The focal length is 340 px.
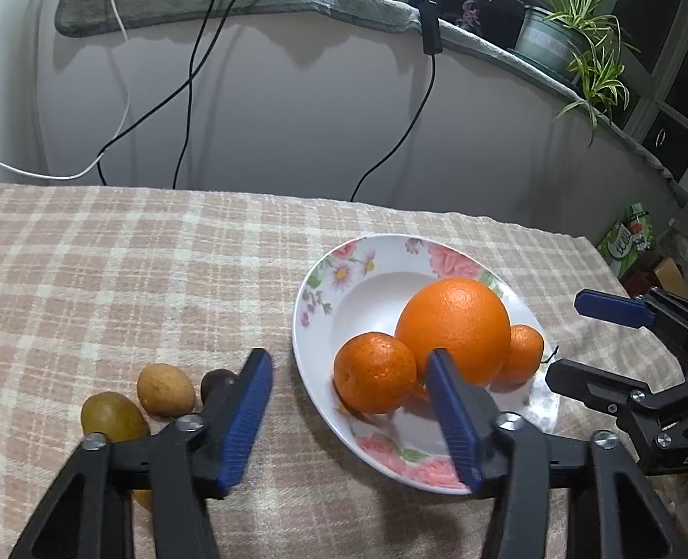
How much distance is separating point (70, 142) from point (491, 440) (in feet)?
1.714

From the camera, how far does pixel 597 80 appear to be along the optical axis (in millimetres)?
305

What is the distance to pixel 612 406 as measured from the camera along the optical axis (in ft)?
0.362

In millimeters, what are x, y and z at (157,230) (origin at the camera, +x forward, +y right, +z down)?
(224, -136, -35)

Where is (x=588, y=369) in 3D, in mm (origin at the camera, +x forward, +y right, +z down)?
(126, 113, 43)

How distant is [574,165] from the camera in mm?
533

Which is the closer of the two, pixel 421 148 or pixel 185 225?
pixel 185 225

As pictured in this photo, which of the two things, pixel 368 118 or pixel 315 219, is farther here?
pixel 368 118

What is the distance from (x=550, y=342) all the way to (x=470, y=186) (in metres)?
0.343

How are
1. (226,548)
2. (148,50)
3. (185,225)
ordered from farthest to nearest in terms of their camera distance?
(148,50)
(185,225)
(226,548)

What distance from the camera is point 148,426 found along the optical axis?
138 mm

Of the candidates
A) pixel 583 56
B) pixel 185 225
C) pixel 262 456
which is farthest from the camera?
pixel 583 56

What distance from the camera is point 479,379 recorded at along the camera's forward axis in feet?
0.518

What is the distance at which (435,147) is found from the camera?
0.466 m

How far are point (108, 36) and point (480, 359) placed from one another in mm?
469

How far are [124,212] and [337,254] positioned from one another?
0.563ft

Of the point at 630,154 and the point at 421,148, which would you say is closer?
the point at 421,148

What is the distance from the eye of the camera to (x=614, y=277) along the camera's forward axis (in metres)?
0.395

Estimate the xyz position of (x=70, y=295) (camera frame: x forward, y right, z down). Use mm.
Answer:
(167, -174, 12)

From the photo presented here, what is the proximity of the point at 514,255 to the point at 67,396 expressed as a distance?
408 millimetres

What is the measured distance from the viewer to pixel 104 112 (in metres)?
0.314

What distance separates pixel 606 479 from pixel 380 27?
42.6cm

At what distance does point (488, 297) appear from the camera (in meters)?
0.172
